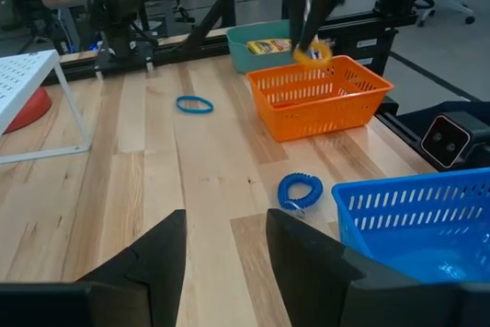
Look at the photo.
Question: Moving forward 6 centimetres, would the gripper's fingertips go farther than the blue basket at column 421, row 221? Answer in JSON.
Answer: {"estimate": false}

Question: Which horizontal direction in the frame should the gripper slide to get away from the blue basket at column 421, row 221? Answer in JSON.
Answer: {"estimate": "left"}

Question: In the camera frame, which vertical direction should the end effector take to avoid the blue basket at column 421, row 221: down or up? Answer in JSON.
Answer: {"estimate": "up"}

